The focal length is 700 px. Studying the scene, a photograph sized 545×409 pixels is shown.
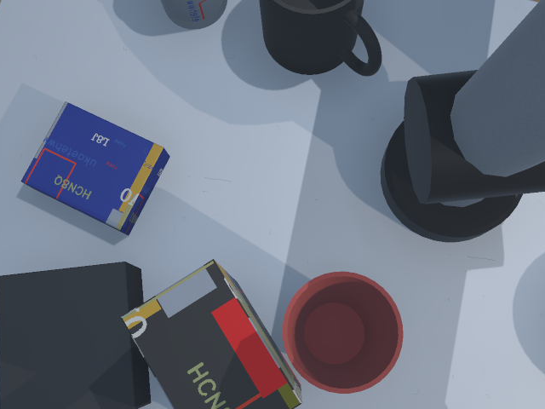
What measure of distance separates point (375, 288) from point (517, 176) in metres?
0.108

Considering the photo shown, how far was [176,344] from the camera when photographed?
1.251ft

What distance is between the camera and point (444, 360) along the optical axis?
1.741 feet

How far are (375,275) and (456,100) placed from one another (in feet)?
0.618

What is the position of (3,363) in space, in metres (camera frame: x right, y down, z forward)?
(-0.189, 0.112, 0.488)

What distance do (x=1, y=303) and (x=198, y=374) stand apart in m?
0.195

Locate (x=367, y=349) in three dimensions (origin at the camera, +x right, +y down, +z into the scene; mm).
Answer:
(69, 105, 507)

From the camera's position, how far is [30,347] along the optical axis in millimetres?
490

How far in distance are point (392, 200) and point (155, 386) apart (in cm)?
23.0

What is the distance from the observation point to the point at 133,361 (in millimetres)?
490

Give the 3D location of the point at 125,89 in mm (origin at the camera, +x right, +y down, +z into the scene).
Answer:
(-123, -96, 582)

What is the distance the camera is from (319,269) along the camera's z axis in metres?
0.547

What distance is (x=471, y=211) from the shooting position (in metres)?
0.516

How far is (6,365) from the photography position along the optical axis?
488mm

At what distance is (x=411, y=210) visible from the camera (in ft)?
1.700

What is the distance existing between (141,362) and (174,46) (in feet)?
0.854

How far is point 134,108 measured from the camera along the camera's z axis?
57.8 cm

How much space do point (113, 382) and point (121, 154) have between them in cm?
17.2
